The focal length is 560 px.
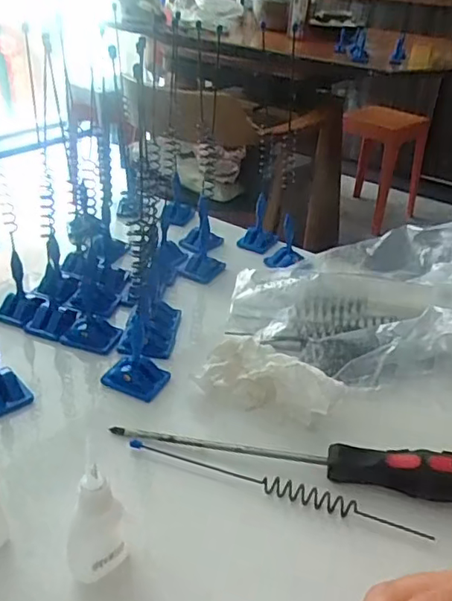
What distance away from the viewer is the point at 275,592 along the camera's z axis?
0.992 ft

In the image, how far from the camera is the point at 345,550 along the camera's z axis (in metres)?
0.32

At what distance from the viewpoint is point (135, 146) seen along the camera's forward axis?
1527mm

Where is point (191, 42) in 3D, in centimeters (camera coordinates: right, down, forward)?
(-10.7, -80.4, 174.8)

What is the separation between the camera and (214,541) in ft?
1.04

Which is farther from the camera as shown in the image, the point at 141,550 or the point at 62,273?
the point at 62,273

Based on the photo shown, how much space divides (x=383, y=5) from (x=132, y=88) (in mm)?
1417

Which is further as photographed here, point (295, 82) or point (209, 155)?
point (295, 82)

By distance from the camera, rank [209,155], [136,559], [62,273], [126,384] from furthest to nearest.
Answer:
1. [209,155]
2. [62,273]
3. [126,384]
4. [136,559]

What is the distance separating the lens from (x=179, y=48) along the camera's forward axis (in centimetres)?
179.5

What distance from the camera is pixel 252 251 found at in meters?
0.62

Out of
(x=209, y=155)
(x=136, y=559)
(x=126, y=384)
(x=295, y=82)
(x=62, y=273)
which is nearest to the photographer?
(x=136, y=559)

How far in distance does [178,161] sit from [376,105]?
3.769 ft

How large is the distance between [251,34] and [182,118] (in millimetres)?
542

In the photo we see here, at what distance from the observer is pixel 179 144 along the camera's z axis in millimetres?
1484

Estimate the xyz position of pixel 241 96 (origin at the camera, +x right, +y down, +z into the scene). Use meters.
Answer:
(0.054, -0.706, 1.942)

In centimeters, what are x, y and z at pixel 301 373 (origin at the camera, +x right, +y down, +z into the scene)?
(5.2, 5.1, 38.5)

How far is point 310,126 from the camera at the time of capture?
141.0 cm

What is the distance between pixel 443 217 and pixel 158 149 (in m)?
1.68

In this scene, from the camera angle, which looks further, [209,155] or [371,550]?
[209,155]

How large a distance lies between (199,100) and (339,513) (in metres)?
1.21

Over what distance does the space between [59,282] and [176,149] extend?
1.06 metres

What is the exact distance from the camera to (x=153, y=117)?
1.46 m
